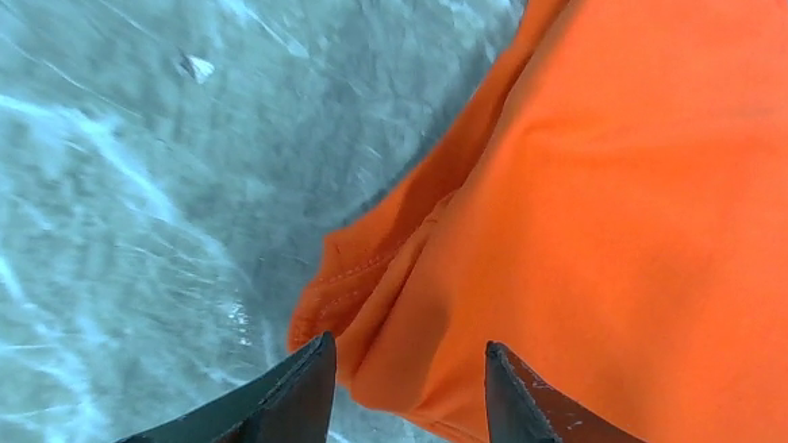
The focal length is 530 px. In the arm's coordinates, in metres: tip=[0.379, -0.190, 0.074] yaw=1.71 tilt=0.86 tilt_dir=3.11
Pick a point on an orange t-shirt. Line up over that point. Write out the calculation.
Orange t-shirt: pixel (649, 220)
Spot straight below the gripper: (395, 338)
Gap right in the picture ≈ 0.094 m
Gap up in the picture ≈ 0.042 m
Picture right, in the arm's axes = (cos(yaw), sin(yaw)) = (cos(1.71), sin(1.71)) = (-0.139, 0.990)
Picture up, in the arm's axes = (-sin(yaw), cos(yaw)) = (-0.990, -0.139)
Move = gap right * picture right + gap up * picture up = 0.094 * (-0.139, 0.990) + 0.042 * (-0.990, -0.139) = (-0.055, 0.087) m
New position = tip + move = (0.379, -0.190) + (-0.055, 0.087) = (0.324, -0.103) m
Length of the move = sqrt((-0.055)^2 + 0.087^2) = 0.103 m
Lined up already (within 0.02 m)? 0.103 >= 0.02, so no
